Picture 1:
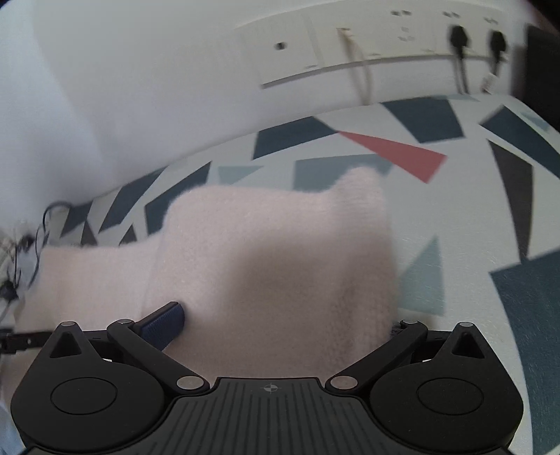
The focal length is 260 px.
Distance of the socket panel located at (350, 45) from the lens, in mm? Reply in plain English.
Estimated at 254 millimetres.

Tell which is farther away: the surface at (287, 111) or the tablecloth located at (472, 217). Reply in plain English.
the surface at (287, 111)

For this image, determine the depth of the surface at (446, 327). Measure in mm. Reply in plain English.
Roughly 122 millimetres.

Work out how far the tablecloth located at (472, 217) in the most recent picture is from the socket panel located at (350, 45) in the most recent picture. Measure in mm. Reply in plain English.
Close to 260 millimetres.

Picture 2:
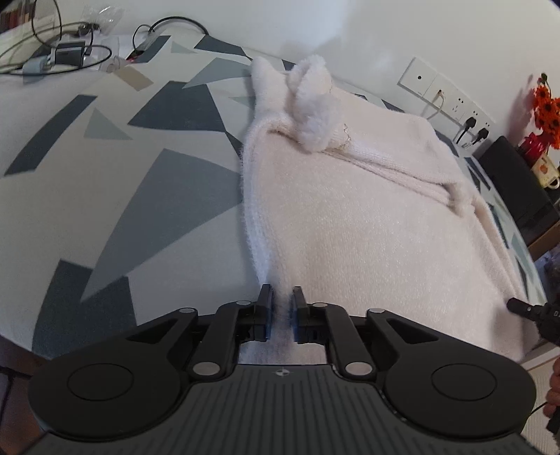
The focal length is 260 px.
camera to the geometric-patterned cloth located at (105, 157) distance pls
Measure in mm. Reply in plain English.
About 188 millimetres.

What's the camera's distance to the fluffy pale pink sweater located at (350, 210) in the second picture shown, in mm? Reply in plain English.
Roughly 231 millimetres from the viewpoint.

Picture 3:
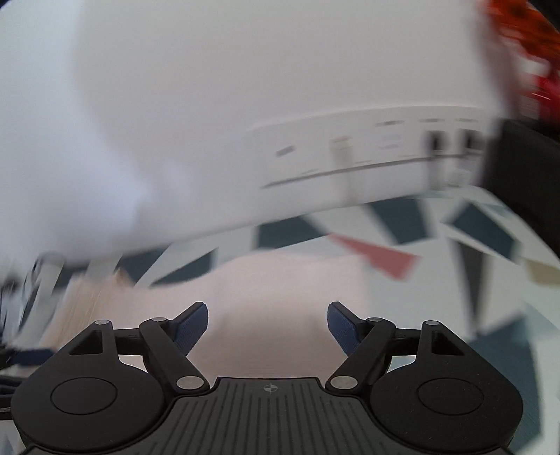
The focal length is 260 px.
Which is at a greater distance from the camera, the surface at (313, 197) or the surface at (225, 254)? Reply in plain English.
The surface at (313, 197) is the more distant one.

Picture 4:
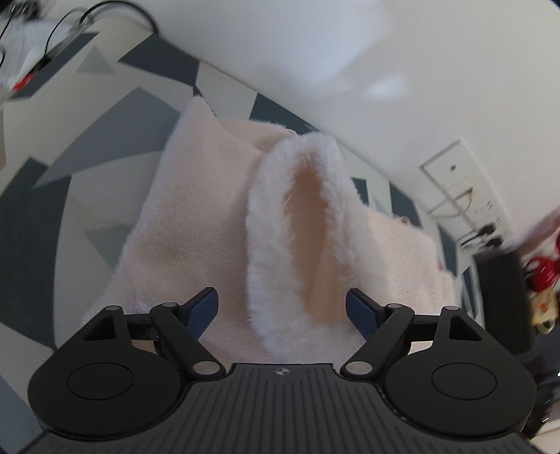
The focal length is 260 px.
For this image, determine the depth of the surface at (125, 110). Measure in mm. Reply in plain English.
Its depth is about 208 millimetres.

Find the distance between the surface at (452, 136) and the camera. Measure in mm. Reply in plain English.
About 338 millimetres.

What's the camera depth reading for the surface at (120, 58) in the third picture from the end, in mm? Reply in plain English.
Estimated at 294 millimetres.

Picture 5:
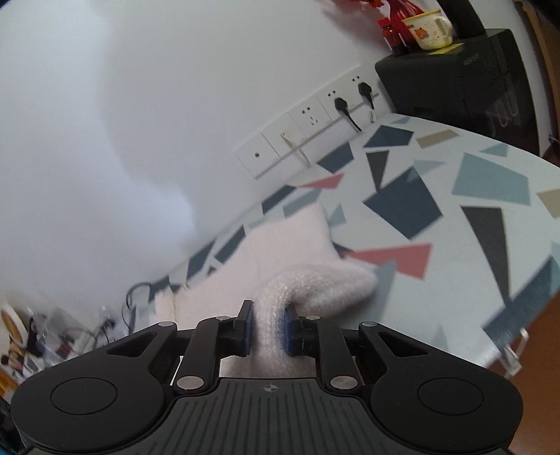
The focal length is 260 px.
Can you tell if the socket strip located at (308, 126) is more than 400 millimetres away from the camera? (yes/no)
Yes

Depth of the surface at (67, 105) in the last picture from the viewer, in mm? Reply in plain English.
491 millimetres or so.

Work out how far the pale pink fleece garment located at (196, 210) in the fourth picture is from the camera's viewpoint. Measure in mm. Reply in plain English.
The pale pink fleece garment located at (196, 210) in the fourth picture sits about 180 millimetres away.

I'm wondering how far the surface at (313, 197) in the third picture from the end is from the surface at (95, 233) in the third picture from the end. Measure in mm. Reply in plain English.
roughly 430 millimetres

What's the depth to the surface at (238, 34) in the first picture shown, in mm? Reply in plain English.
259 millimetres, roughly.

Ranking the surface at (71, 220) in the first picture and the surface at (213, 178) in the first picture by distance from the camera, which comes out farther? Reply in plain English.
That's the surface at (71, 220) in the first picture.

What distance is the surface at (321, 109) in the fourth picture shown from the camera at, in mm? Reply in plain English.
I'd estimate 351 millimetres.

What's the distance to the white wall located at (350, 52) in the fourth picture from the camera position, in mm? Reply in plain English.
That's 271 millimetres.

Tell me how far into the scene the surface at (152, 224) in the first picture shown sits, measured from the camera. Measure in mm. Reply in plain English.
The surface at (152, 224) in the first picture shown sits about 288 millimetres away.

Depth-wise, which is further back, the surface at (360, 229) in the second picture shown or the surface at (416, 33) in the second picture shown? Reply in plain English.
The surface at (416, 33) in the second picture shown.

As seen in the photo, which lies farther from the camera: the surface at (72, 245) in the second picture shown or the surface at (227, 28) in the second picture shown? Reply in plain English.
Farther: the surface at (227, 28) in the second picture shown

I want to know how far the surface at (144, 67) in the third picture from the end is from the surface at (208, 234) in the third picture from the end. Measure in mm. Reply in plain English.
Roughly 283 millimetres.

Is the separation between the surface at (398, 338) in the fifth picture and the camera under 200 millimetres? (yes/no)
Yes

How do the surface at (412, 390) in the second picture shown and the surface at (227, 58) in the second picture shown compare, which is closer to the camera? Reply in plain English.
The nearer one is the surface at (412, 390) in the second picture shown.

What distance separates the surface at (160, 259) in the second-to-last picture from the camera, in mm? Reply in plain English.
Around 155 millimetres.

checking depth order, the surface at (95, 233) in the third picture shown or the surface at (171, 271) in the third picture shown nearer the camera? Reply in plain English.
That's the surface at (171, 271) in the third picture shown.

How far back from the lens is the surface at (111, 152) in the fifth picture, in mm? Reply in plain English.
Depth: 583 millimetres.

